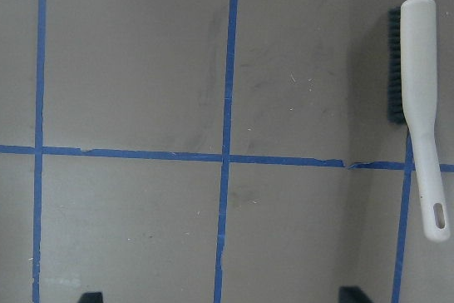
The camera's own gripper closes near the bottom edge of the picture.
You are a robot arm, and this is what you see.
<question>How far across, left or right, is the white brush handle at pixel (417, 12) from the jaws (cm)? Return JSON. Use signs: + is left.</question>
<answer>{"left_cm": -24.5}</answer>
<question>Depth reading at the white brush handle at pixel (417, 12) (cm)? Return JSON.</question>
<answer>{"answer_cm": 43.8}</answer>
<question>wrist cam: the white brush handle at pixel (417, 12) above or below the jaws' center line, how far
(Unit: cm) Return JSON. Count up as positive.</question>
<answer>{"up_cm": 19.6}</answer>
